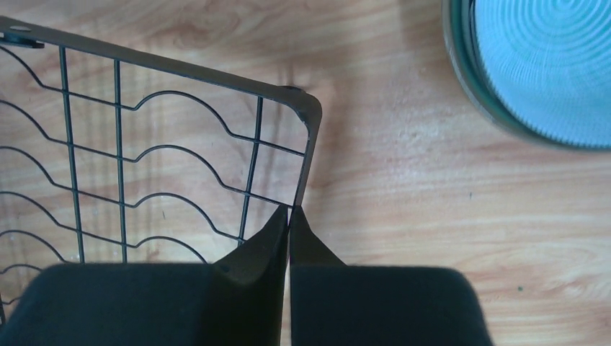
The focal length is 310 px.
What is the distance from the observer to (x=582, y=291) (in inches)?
8.19

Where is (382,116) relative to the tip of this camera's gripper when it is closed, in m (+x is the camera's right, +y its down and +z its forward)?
(0.055, -0.053, 0.041)

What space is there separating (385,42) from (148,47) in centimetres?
15.0

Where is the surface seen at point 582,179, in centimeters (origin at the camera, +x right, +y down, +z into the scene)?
(16.7, 0.5, 18.3)

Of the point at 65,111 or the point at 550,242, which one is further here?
the point at 65,111

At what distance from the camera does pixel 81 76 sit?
21.4cm

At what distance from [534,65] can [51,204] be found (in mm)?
349

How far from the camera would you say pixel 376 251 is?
224 millimetres

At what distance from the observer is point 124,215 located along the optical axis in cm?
25.1

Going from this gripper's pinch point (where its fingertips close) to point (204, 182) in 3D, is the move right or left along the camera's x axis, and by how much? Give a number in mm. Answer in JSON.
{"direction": "left", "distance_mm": 66}

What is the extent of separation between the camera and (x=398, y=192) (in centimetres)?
20.6

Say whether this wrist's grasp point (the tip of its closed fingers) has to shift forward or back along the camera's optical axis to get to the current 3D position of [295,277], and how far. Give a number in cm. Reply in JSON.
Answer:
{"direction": "back", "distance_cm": 11.6}

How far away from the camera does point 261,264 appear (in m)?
0.078

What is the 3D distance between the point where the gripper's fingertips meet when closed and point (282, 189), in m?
0.069

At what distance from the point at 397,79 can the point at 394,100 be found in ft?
0.040

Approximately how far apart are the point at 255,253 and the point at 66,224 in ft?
0.865

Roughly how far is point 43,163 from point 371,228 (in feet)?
0.862

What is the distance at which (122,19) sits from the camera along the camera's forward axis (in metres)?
0.196

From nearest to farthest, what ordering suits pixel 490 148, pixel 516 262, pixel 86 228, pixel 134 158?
pixel 490 148 < pixel 516 262 < pixel 134 158 < pixel 86 228

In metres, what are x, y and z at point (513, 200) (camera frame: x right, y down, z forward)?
(0.133, 0.018, 0.195)

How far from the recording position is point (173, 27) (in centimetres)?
19.2

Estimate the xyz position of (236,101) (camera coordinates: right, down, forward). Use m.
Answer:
(-0.043, -0.045, 0.201)

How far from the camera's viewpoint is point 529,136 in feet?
0.377

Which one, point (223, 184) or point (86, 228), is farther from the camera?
point (86, 228)

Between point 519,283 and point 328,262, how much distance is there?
0.204 m

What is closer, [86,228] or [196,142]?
[196,142]

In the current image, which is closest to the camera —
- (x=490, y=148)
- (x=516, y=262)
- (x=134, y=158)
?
(x=490, y=148)
